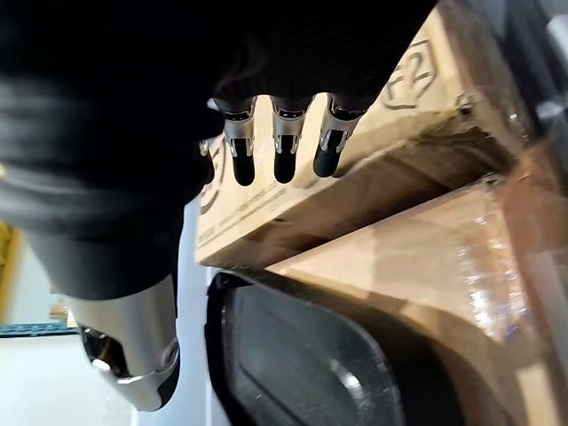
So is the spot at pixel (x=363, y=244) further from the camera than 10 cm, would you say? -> yes
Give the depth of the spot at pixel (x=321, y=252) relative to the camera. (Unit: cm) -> 22.1 cm
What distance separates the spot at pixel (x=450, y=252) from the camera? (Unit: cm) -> 15.2 cm
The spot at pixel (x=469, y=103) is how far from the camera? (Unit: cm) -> 13.3 cm
